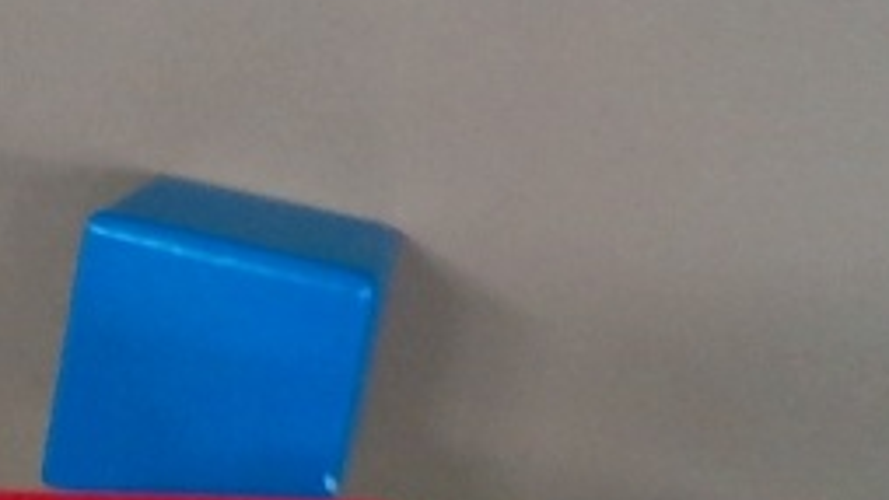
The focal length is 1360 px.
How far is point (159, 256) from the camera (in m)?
0.23
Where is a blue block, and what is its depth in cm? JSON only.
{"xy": [222, 302], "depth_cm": 22.7}
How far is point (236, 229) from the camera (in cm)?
23.7
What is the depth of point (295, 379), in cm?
22.6
